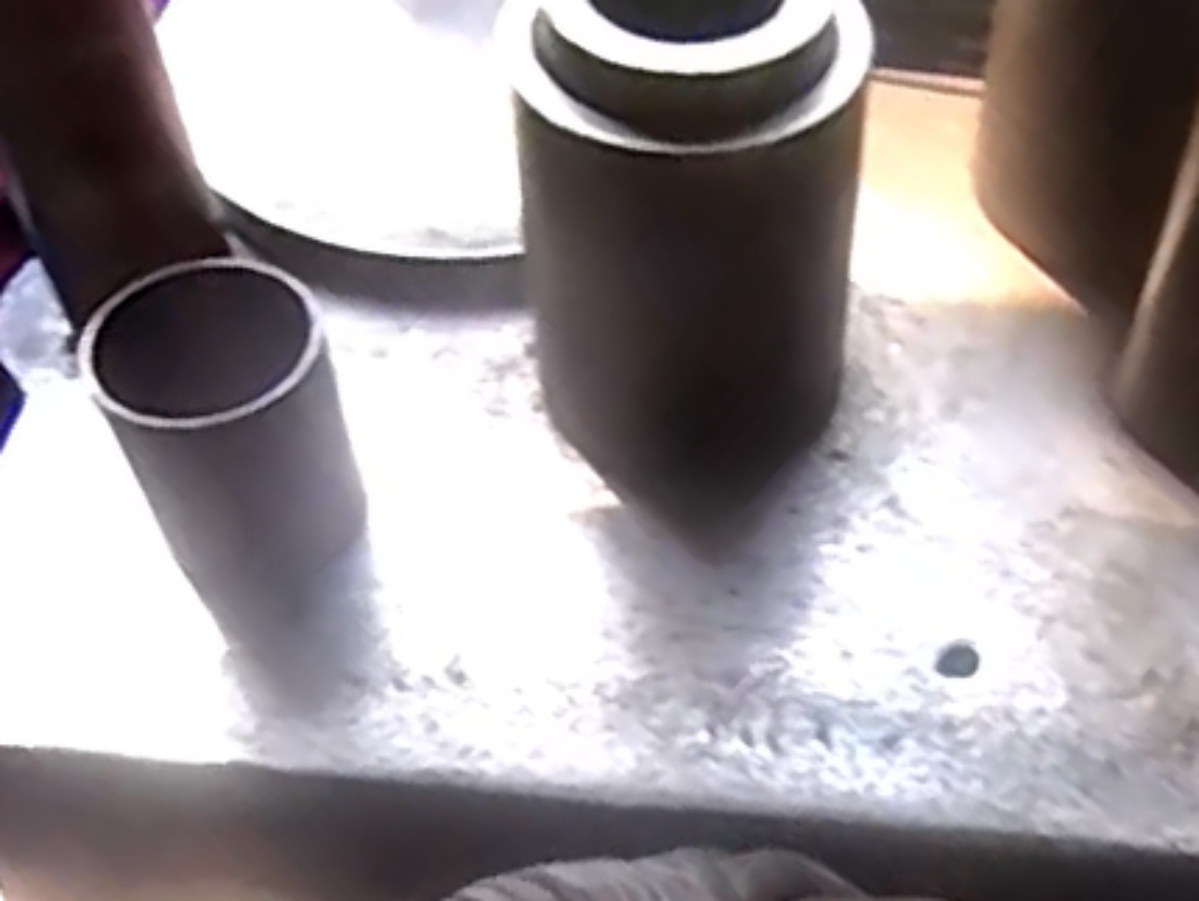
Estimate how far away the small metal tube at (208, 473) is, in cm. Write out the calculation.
Opposite edges: (143, 278), (317, 611)
Actual size: about 12.4 cm
Size in pixels = sqrt((317 - 143)^2 + (611 - 278)^2) = 376 px
Focal length: about 1570 px
Depth = focal length * actual size / size in pixels = 1570 * 12.4 / 376 = 51.8 cm
